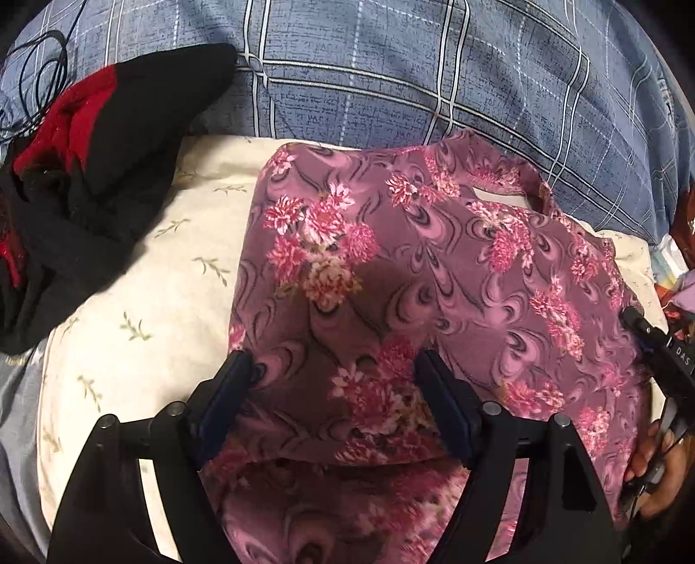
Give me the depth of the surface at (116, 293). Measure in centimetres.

12.0 cm

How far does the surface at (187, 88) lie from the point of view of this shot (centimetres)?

12.5 cm

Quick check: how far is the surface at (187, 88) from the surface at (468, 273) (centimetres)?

22.2 cm

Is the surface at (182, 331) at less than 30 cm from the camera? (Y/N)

Y

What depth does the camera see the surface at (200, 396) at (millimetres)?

76 mm

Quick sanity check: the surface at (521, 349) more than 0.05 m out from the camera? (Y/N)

Y

